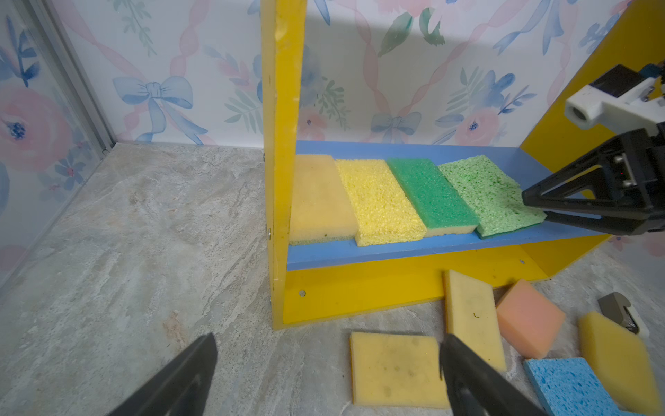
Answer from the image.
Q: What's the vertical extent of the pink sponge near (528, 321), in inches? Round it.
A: Approx. 1 in.
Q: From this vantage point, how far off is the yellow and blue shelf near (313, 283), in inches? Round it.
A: Approx. 13 in.
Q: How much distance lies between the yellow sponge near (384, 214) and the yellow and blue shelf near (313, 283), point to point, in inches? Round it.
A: Approx. 6 in.
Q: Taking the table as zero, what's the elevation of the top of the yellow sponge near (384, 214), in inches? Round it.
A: Approx. 6 in.
